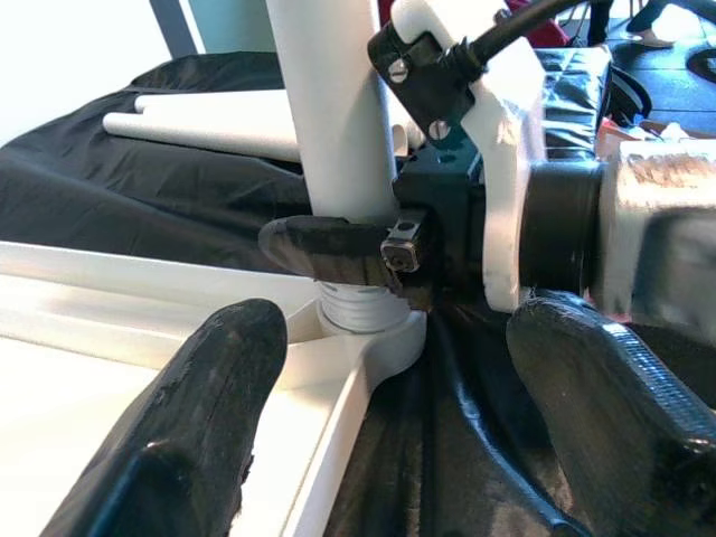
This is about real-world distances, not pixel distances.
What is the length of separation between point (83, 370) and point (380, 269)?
18.6 cm

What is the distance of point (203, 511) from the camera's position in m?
0.063

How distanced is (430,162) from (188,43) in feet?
2.835

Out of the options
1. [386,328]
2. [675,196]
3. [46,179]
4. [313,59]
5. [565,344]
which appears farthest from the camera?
[46,179]

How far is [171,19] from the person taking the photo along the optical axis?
2.673 feet

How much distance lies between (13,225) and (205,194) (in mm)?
170

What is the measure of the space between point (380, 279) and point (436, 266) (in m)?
0.023

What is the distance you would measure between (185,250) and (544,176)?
0.271 meters

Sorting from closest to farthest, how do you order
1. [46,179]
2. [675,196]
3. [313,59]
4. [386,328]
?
1. [675,196]
2. [313,59]
3. [386,328]
4. [46,179]

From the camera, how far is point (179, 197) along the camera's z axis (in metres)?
0.381

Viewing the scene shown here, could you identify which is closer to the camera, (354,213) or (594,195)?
(594,195)

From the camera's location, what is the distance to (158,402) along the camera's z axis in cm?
6.3

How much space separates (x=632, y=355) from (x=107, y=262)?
30.8cm

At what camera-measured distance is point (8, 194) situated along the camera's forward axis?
0.418 metres

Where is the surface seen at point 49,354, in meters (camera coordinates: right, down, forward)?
(-0.183, 0.050, 0.264)

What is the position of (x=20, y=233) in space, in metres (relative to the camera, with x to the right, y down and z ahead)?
(-0.288, -0.030, 0.379)

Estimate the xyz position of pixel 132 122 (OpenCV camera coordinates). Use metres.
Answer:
(-0.242, -0.153, 0.475)

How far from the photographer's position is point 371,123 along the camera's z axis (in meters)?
0.167

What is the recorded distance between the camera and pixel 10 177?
438mm

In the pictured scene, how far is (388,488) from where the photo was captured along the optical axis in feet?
0.598

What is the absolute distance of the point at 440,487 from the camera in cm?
17.8

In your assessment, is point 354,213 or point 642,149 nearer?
point 642,149

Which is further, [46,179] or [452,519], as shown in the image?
[46,179]
